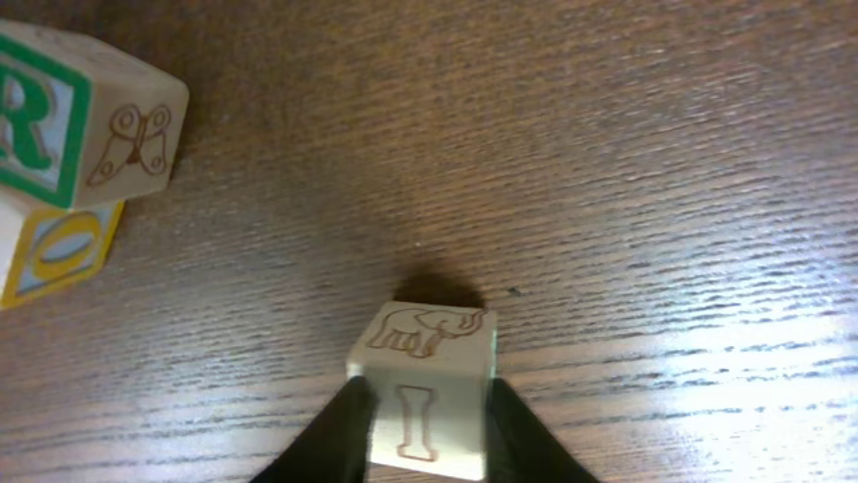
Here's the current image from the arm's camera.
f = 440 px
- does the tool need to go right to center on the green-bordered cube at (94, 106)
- no
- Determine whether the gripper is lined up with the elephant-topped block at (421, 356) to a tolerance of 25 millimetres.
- yes
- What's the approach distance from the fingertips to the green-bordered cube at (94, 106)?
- 0.8 inches
